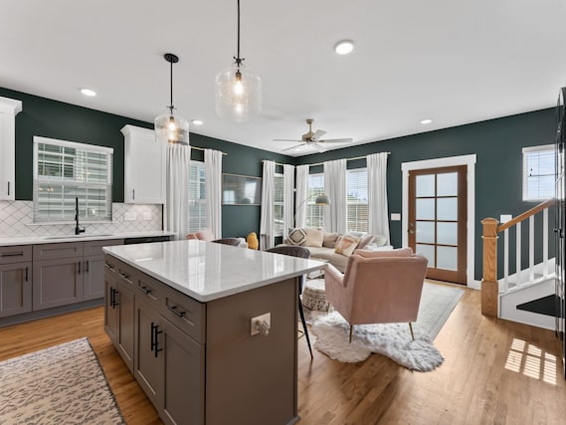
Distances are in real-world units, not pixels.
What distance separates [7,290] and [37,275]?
0.27 meters

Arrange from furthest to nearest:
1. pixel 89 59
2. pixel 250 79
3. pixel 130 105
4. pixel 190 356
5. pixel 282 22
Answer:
pixel 130 105
pixel 89 59
pixel 282 22
pixel 250 79
pixel 190 356

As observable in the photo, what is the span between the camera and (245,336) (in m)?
1.35

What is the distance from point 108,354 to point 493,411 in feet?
9.74

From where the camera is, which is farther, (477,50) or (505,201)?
(505,201)

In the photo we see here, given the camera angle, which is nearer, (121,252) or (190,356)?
(190,356)

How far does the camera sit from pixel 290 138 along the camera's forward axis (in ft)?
18.3

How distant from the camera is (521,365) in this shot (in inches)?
88.8

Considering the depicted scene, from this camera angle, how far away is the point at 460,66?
2.77m

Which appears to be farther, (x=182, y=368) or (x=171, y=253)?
(x=171, y=253)

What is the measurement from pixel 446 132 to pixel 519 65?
86.1 inches

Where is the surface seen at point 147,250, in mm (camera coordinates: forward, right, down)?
(2305, -1181, 329)

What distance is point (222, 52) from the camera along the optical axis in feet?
8.35

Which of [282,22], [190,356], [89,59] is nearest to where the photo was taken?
[190,356]

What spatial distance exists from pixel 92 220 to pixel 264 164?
371 centimetres

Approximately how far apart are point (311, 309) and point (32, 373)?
2712 millimetres

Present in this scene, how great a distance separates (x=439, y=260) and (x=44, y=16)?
611 centimetres

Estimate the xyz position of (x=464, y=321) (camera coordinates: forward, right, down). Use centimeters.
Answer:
(314, 210, 127)

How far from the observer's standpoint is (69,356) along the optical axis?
2.30 meters

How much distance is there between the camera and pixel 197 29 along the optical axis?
221 cm

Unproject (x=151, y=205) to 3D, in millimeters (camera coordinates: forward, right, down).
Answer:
(4585, -2280, -121)

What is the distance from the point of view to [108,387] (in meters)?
1.91

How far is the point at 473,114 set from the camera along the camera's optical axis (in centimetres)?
419
